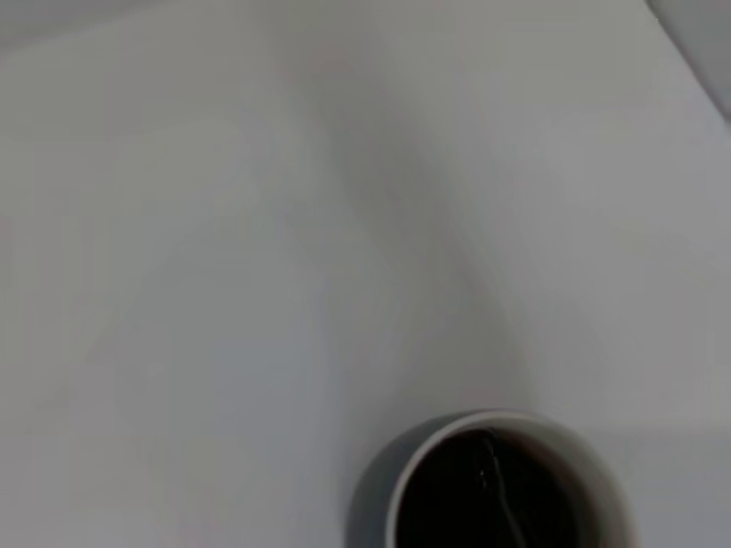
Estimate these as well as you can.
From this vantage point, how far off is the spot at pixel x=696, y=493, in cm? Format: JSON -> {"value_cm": 31.2}
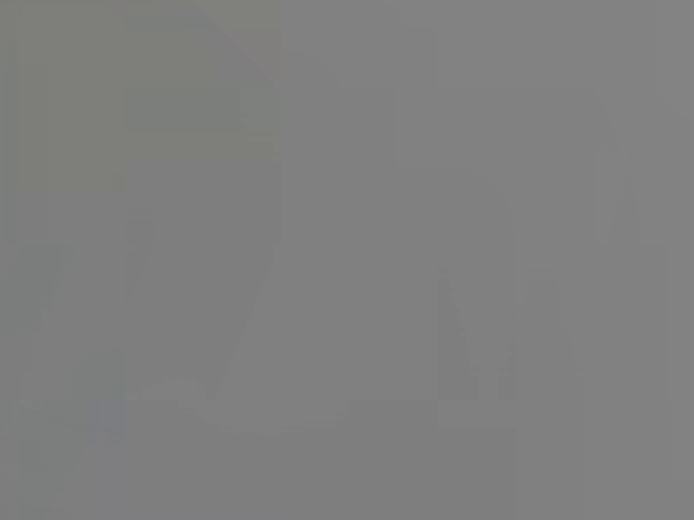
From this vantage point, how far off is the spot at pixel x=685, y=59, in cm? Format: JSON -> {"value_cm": 38.1}
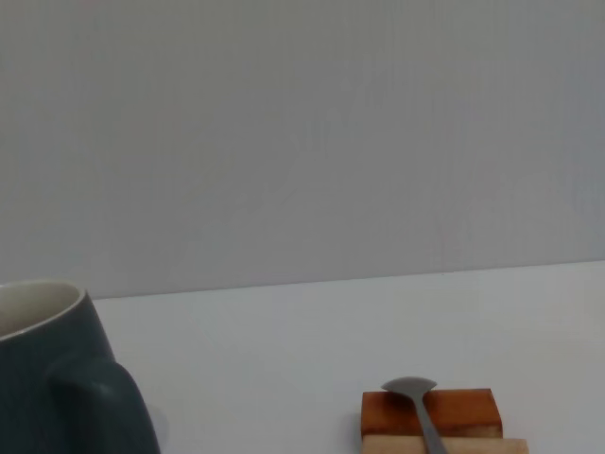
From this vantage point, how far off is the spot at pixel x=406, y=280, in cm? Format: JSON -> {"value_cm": 48.2}
